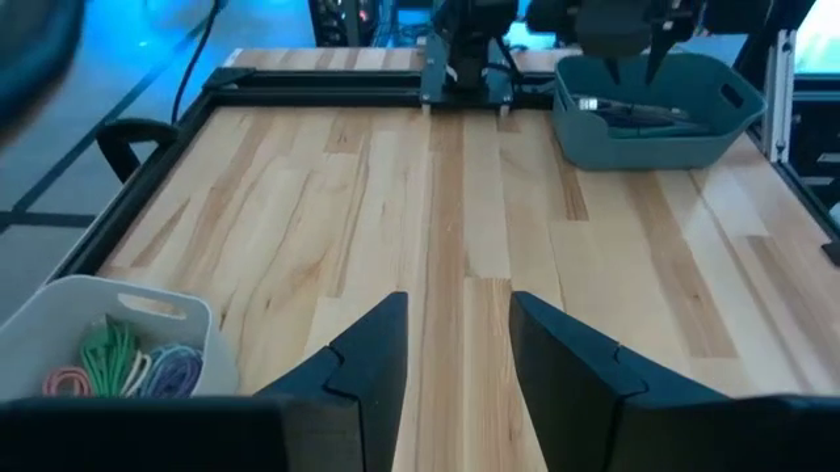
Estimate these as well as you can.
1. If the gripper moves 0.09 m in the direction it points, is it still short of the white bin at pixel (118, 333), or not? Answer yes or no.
yes
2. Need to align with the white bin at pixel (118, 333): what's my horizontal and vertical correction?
left: 0.25 m; down: 0.13 m
